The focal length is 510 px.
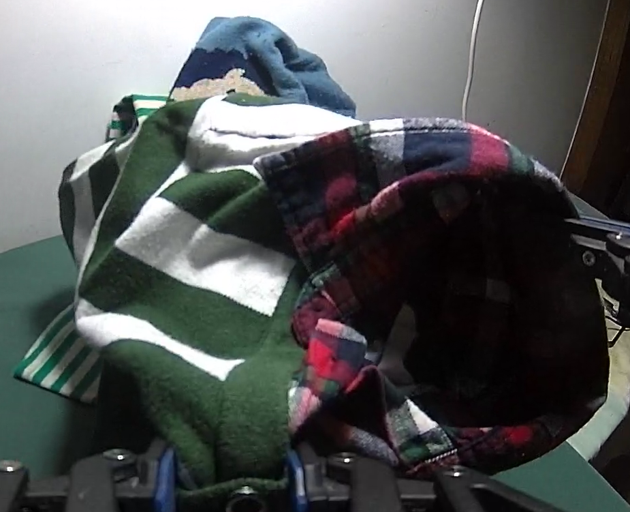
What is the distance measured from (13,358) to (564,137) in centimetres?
126.3

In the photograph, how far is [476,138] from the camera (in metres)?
0.180

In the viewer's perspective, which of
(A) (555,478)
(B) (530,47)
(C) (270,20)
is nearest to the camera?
(A) (555,478)

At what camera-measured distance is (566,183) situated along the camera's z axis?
1253 millimetres

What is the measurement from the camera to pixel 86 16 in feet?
1.345

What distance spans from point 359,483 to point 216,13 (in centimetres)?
51.7

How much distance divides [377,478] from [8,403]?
1.095ft

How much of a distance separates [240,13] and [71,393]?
16.60 inches

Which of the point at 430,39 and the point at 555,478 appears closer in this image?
the point at 555,478

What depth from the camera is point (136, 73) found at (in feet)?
1.557

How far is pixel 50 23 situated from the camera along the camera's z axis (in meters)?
0.391

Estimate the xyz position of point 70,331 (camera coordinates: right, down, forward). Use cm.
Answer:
(-20.0, 6.0, 38.0)

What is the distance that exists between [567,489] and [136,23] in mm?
561

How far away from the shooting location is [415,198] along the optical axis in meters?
0.182

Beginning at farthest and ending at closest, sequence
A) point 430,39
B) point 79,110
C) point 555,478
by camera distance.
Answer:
point 430,39 → point 79,110 → point 555,478

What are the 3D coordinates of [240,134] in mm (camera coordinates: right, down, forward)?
(-34, -59, 238)

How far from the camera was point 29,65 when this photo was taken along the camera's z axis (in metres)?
0.399

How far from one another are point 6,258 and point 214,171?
350 mm

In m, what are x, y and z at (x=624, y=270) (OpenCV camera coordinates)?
(0.092, 0.002, 0.130)

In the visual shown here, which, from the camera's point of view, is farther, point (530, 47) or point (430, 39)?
point (530, 47)

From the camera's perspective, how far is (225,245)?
0.713 feet

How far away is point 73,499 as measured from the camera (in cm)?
7.6

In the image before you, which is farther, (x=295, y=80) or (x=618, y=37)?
(x=618, y=37)
